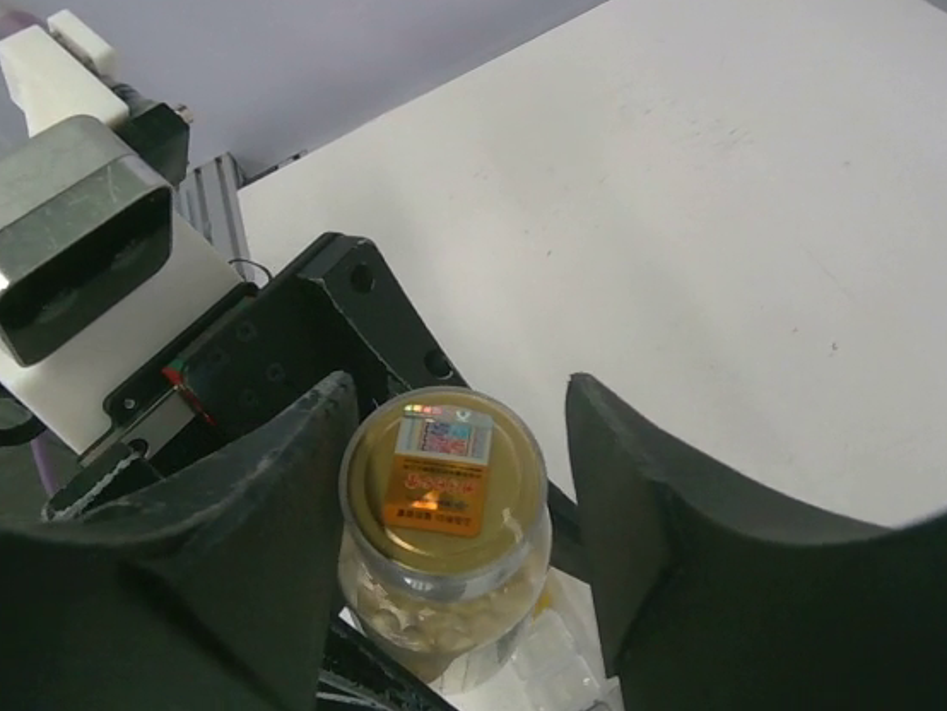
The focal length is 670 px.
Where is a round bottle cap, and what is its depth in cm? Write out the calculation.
Location: (445, 534)
Opposite edges: (401, 584), (481, 395)
Size in pixels = sqrt((481 - 401)**2 + (584 - 395)**2) = 205 px
Actual size ~ 3.7 cm
Distance from the camera = focal length * actual size / size in pixels = 670 * 3.7 / 205 = 12.1 cm
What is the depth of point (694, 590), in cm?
7.0
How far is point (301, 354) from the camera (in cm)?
18.3
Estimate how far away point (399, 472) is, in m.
0.122
